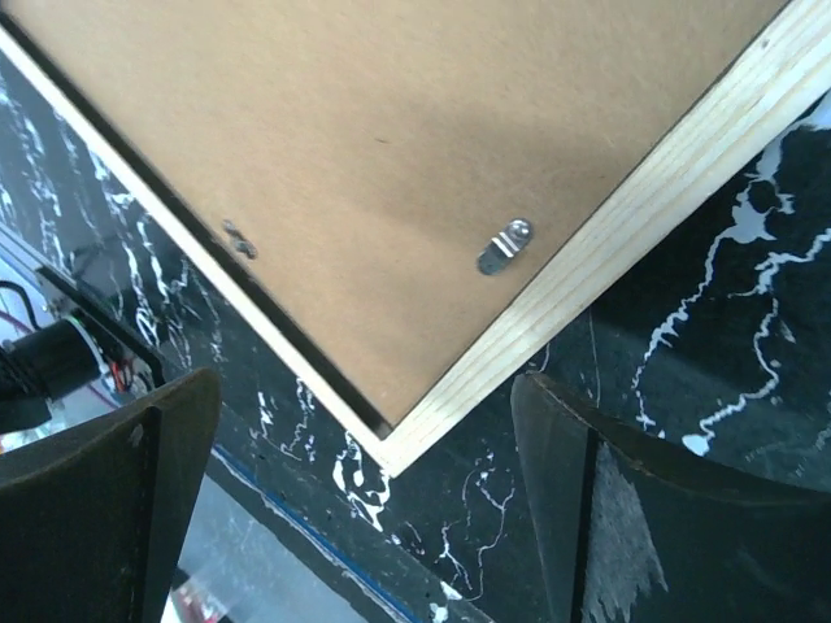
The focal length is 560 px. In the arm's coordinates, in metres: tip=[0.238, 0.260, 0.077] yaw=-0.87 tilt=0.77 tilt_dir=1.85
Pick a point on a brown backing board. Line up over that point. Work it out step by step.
Brown backing board: pixel (357, 126)
Spot straight below the gripper: (476, 300)
Offset right in the image ≈ -0.047 m
Offset up in the image ≈ 0.048 m
Image right, in the arm's axes = (cos(yaw), sin(yaw)) = (cos(-0.87), sin(-0.87)) = (0.645, -0.764)
Image up, in the arm's axes = (-sin(yaw), cos(yaw)) = (0.764, 0.645)
Move = offset right · image right + offset up · image up = -0.047 · (0.645, -0.764) + 0.048 · (0.764, 0.645) = (0.006, 0.067) m
Goal = tip + move = (0.238, 0.260) + (0.006, 0.067) = (0.244, 0.327) m
Length of the move = √(0.006² + 0.067²) = 0.067 m
Lined up already (within 0.02 m)? 0.067 ≥ 0.02, so no
